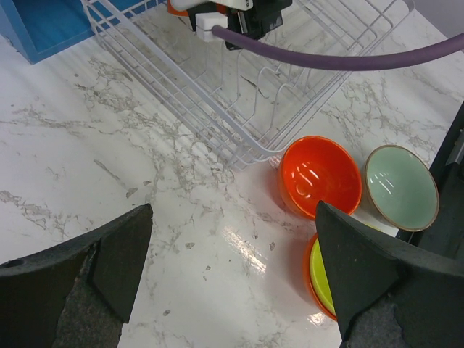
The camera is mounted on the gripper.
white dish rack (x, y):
239,109
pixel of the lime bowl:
320,279
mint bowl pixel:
401,187
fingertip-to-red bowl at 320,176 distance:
266 mm.
